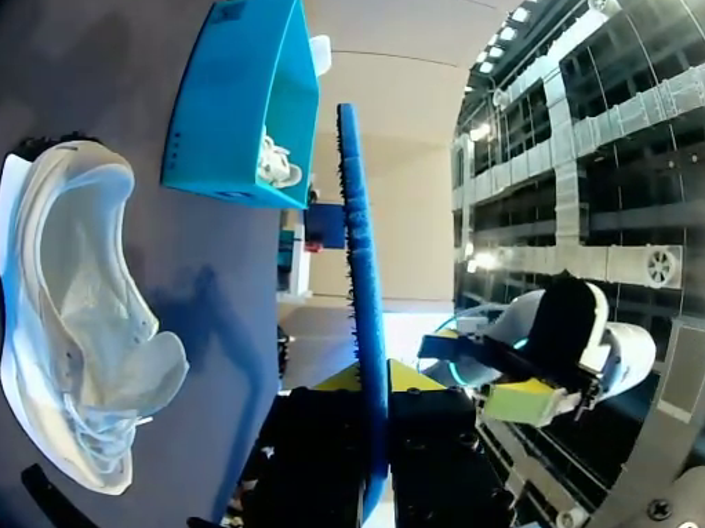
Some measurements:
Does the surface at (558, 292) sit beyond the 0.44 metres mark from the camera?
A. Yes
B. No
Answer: B
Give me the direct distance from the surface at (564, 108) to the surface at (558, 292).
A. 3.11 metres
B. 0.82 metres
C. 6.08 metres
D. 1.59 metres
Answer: C
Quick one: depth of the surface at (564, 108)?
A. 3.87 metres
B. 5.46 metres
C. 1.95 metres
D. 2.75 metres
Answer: A
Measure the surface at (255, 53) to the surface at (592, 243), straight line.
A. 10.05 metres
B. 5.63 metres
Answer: B
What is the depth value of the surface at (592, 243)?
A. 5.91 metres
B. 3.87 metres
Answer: B
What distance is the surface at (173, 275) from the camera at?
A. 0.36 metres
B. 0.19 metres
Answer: A
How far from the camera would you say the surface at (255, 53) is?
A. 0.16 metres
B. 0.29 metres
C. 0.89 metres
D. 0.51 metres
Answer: B
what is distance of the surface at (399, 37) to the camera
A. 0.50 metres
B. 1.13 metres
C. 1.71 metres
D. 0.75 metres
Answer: C
